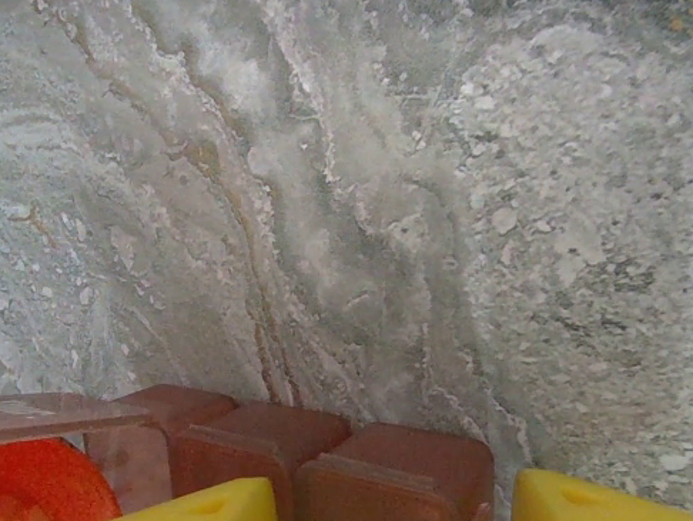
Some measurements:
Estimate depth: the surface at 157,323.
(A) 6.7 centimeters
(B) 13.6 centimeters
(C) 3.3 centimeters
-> B
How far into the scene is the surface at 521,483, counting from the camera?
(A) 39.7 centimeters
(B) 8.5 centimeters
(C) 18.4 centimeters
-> B
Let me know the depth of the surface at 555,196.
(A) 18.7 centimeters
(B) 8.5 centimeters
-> B
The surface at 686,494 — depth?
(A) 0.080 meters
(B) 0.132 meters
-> A
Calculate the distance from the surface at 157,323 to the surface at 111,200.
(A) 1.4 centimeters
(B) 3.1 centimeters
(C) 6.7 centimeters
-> B
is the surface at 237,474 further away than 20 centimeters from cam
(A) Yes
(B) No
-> B
